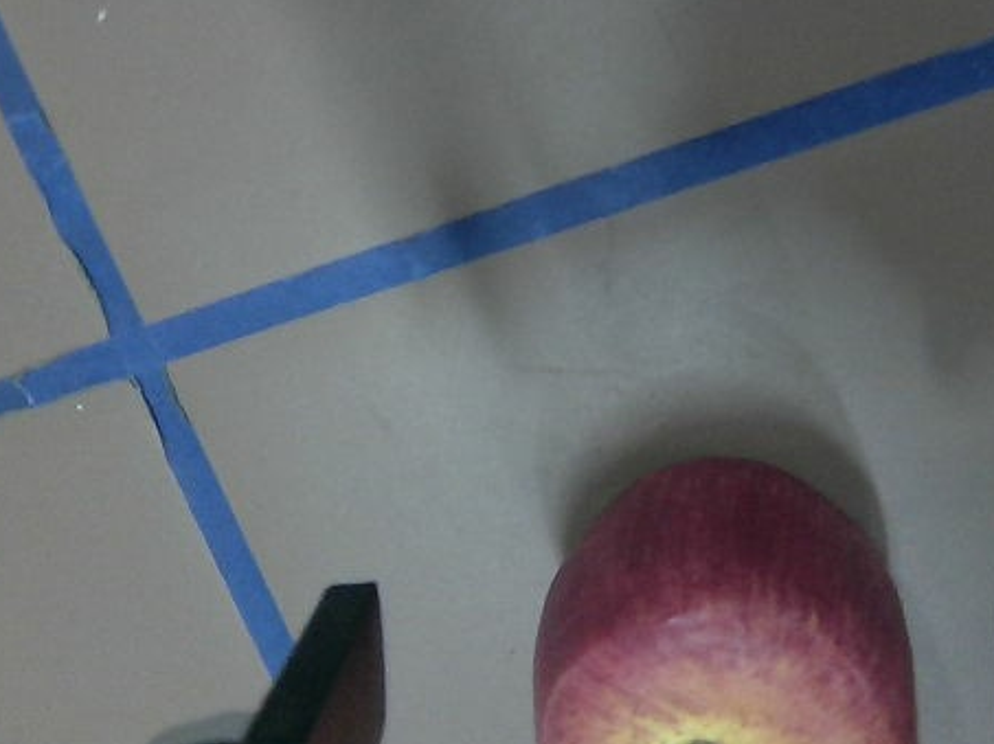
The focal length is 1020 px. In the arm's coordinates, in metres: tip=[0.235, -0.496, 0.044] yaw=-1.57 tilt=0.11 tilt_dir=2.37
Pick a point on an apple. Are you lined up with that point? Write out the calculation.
Apple: pixel (725, 615)
Going straight down, the gripper lands at: (686, 601)
Gap right in the picture ≈ 0.006 m
Gap up in the picture ≈ -0.001 m
Picture right, in the arm's axes = (cos(yaw), sin(yaw)) = (cos(-1.57), sin(-1.57)) = (0.001, -1.000)
Picture up, in the arm's axes = (-sin(yaw), cos(yaw)) = (1.000, 0.001)
Move = gap right × picture right + gap up × picture up = 0.006 × (0.001, -1.000) + (-0.001) × (1.000, 0.001) = (-0.001, -0.006) m
New position = tip + move = (0.235, -0.496) + (-0.001, -0.006) = (0.234, -0.502) m
Length of the move = √((-0.001)² + (-0.006)²) = 0.006 m
Lined up (within 0.02 m)? 0.006 < 0.02, so yes
